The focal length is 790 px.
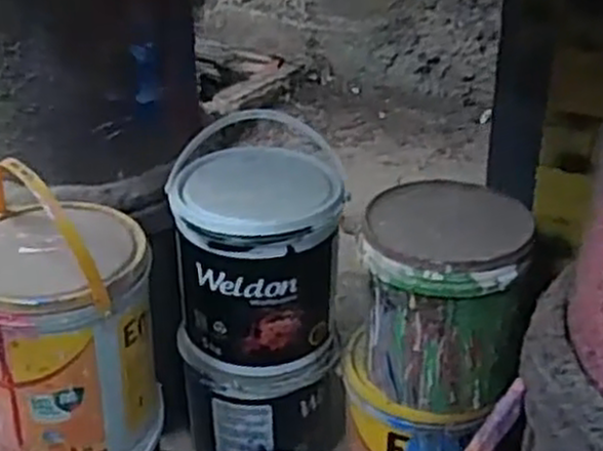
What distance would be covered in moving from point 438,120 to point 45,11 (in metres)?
1.275

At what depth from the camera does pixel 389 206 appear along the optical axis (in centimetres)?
79.0

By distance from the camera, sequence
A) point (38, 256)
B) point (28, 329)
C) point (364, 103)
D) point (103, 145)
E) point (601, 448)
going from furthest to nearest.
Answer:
point (364, 103) > point (103, 145) > point (38, 256) > point (28, 329) > point (601, 448)

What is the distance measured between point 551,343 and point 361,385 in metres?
0.269

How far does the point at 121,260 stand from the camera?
2.243ft

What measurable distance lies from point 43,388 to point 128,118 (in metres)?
0.289

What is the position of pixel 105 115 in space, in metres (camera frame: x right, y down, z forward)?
(-0.201, -0.113, 0.798)

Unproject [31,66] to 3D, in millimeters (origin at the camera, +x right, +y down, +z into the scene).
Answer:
(-259, -153, 744)

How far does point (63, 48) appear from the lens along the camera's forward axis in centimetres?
74.4

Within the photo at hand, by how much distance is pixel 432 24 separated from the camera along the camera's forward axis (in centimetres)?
190.5

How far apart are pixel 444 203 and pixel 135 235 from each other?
0.996ft

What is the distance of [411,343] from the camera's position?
2.462ft

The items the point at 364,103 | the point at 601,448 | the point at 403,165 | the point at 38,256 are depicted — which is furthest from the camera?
the point at 364,103

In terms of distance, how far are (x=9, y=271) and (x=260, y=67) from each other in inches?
56.71

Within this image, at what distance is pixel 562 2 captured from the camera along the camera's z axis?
70.1 cm

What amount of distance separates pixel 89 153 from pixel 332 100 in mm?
1201

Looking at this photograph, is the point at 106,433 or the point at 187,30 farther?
the point at 187,30

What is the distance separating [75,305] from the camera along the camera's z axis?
0.644 metres

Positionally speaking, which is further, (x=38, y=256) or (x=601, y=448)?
(x=38, y=256)

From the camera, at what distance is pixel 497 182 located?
83.4 centimetres

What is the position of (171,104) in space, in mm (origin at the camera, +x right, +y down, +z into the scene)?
(-144, -135, 869)

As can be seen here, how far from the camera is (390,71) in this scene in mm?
1959

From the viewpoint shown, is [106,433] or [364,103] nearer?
[106,433]
